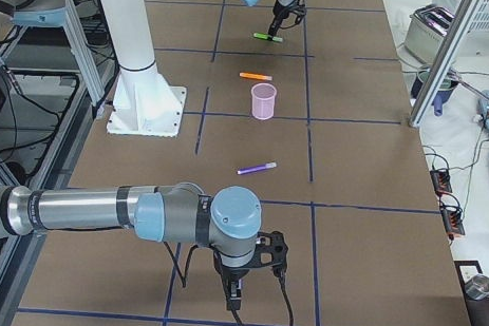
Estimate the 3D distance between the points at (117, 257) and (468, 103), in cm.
157.2
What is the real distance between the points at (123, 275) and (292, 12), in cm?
125.8
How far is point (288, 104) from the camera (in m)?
1.514
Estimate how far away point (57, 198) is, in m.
0.720
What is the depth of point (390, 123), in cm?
145.2
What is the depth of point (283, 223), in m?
1.198
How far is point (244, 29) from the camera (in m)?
1.821
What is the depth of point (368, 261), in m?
1.121
